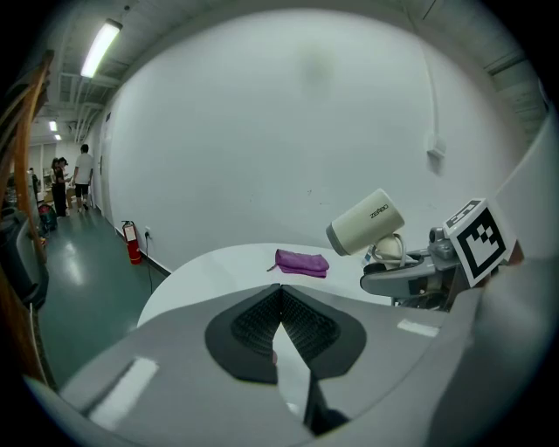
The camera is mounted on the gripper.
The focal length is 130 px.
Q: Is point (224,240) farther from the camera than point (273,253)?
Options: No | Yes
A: Yes
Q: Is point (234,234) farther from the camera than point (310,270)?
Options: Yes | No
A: Yes
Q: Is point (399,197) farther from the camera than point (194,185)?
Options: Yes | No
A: No
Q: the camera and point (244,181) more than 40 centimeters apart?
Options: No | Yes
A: Yes
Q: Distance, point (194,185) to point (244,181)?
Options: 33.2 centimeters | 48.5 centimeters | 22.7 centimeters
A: 33.2 centimeters
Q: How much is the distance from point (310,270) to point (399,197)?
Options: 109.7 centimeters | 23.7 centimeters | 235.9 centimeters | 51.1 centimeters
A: 51.1 centimeters
